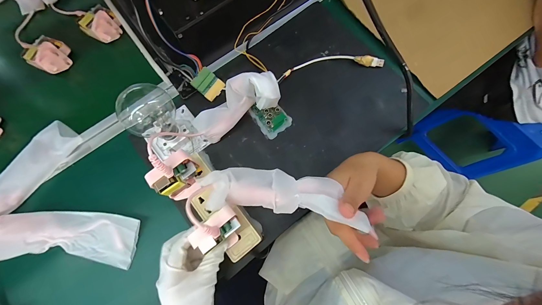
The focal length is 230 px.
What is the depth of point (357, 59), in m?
0.418
